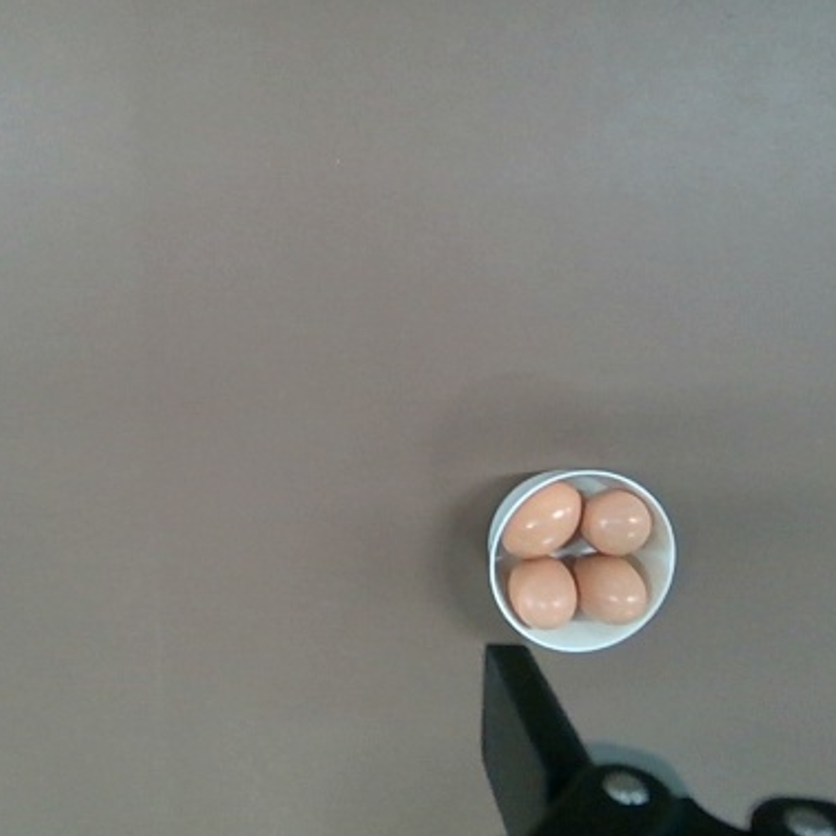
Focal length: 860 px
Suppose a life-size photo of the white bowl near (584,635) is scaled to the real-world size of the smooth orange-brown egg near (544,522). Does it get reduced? yes
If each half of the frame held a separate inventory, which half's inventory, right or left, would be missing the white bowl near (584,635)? left
